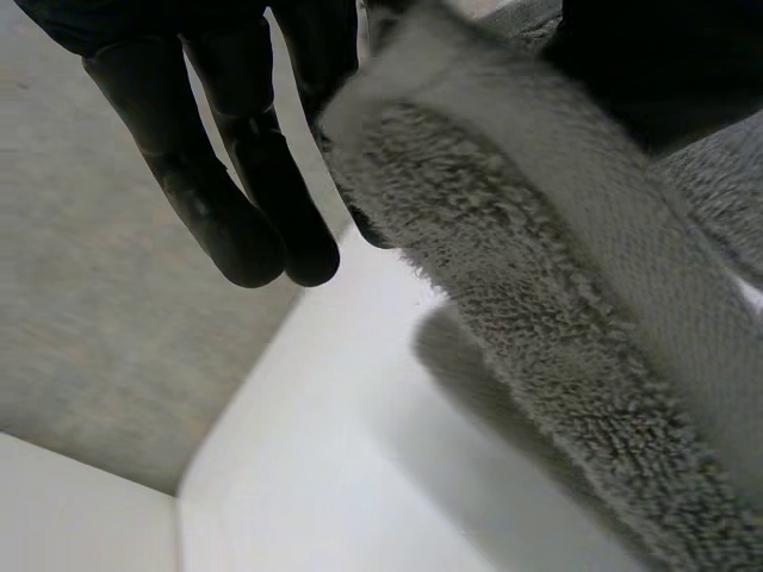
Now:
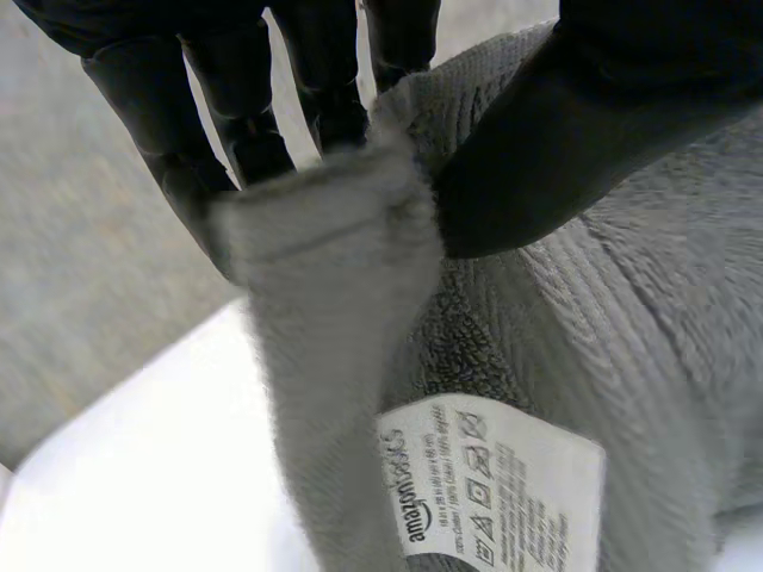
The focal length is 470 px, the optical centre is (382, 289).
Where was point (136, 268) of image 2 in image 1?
[211, 283]
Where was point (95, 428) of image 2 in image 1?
[230, 444]
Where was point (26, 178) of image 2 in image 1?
[81, 230]
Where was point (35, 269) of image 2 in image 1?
[122, 315]
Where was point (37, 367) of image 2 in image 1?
[159, 402]
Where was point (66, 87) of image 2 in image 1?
[80, 126]
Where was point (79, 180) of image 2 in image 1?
[128, 216]
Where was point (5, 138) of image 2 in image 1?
[48, 199]
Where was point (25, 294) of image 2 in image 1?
[123, 341]
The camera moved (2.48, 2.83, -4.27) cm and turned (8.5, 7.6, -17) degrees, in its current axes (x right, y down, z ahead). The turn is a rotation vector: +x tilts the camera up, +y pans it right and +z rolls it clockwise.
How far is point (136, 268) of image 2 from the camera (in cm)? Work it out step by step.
In image 1: (211, 283)
Lens distortion: small
With the camera's turn undone = (211, 283) rotated by (-8.5, -7.6, 17) degrees = (136, 291)
Disparity in y = 291 - 268 = 23 px
Pixels from centre = 291 - 289 = 2 px
Depth = (focal length * move down - pixels from centre * move ahead) / disparity = (470 * 2.83 - 2 * (-4.27)) / 23 = (1330.1 - (-8.54)) / 23 = 1338.64 / 23 = 58.2 cm
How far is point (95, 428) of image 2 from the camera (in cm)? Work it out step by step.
In image 1: (230, 444)
Lens distortion: small
With the camera's turn undone = (230, 444) rotated by (-8.5, -7.6, 17) degrees = (92, 469)
Disparity in y = 469 - 428 = 41 px
Pixels from centre = 469 - 289 = 180 px
Depth = (focal length * move down - pixels from centre * move ahead) / disparity = (470 * 2.83 - 180 * (-4.27)) / 41 = (1330.1 - (-768.6)) / 41 = 2098.7 / 41 = 51.2 cm
